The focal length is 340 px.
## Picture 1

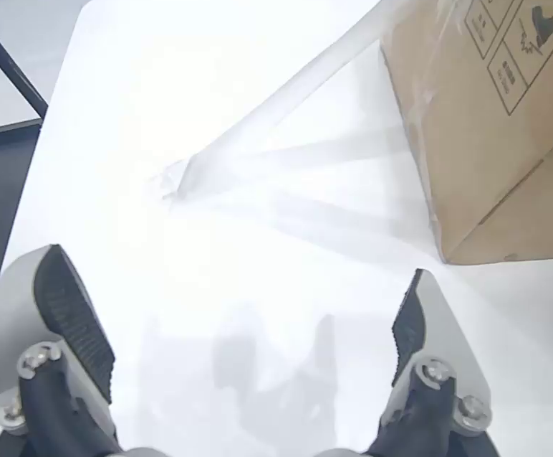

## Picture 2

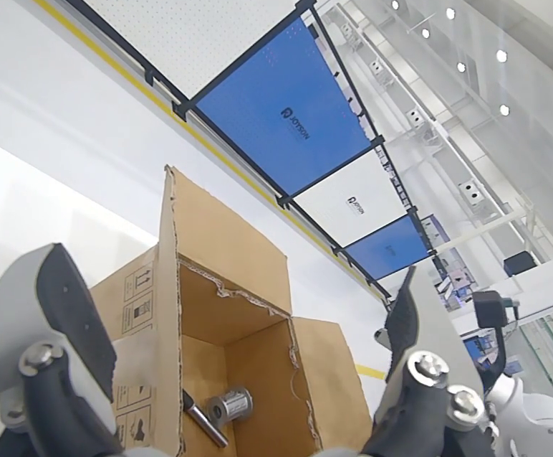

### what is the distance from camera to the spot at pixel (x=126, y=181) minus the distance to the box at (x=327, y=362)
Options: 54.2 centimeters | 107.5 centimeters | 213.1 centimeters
107.5 centimeters

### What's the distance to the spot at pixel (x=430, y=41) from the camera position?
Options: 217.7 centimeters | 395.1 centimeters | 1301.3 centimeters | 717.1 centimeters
717.1 centimeters

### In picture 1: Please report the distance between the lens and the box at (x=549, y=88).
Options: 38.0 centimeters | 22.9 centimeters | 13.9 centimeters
13.9 centimeters

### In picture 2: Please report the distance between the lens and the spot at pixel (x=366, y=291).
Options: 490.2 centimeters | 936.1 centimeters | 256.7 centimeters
490.2 centimeters

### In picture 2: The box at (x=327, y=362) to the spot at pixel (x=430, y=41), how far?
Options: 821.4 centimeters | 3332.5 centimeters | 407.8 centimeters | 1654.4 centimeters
821.4 centimeters

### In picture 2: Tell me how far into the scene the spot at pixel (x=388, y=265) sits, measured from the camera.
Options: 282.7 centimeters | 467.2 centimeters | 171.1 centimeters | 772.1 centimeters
467.2 centimeters

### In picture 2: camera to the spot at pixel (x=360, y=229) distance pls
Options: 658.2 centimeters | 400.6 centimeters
400.6 centimeters

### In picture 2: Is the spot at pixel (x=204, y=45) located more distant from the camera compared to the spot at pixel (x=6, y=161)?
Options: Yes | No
Yes

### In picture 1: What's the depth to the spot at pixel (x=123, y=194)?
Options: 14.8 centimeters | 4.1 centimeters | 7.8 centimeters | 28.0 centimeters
28.0 centimeters

